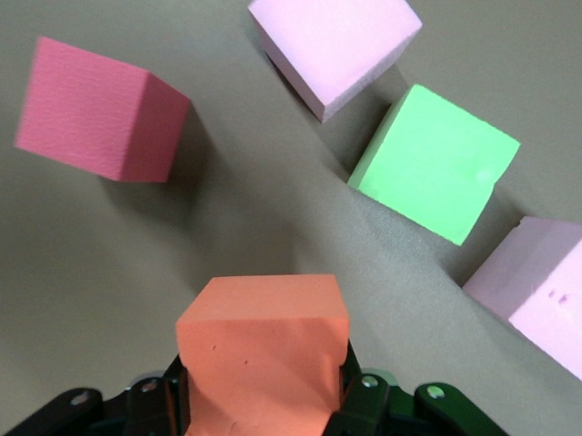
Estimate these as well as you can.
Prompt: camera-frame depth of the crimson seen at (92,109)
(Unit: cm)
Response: 18.0 centimetres

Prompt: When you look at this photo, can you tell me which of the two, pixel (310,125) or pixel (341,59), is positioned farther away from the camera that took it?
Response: pixel (310,125)

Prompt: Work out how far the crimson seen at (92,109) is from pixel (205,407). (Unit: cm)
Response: 15.4 centimetres

